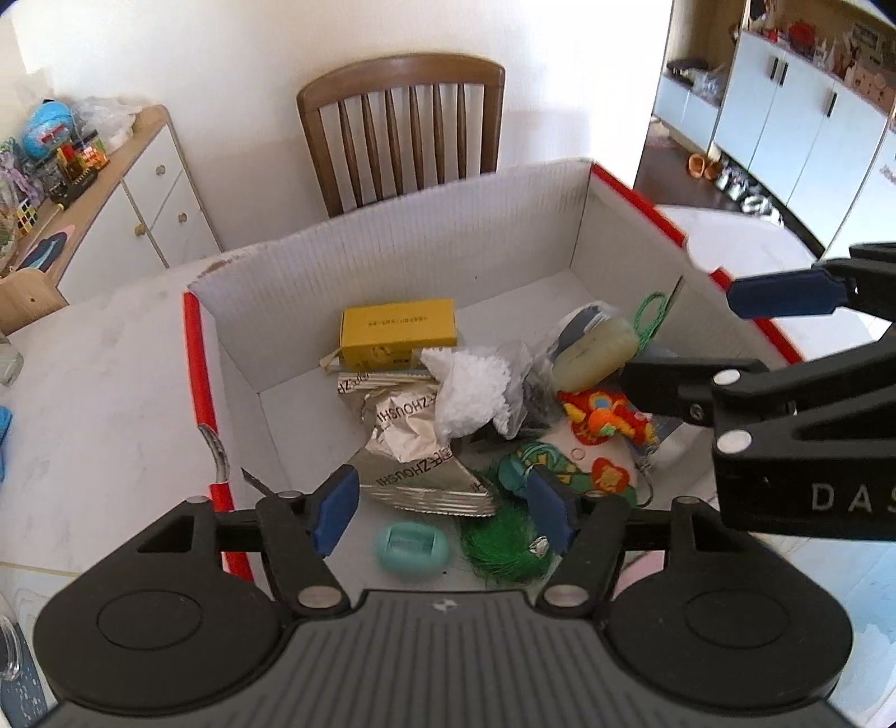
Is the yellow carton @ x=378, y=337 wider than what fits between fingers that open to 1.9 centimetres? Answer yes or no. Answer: yes
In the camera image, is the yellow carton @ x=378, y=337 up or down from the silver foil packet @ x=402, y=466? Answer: up
